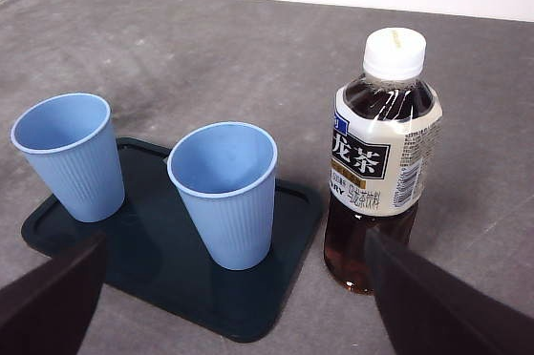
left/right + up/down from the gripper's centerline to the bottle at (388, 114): 8.1 cm right, 0.2 cm up
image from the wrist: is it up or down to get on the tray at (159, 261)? Down
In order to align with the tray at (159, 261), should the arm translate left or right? Left
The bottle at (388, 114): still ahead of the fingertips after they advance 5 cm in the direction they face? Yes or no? Yes
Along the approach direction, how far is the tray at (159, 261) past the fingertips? 21.3 cm
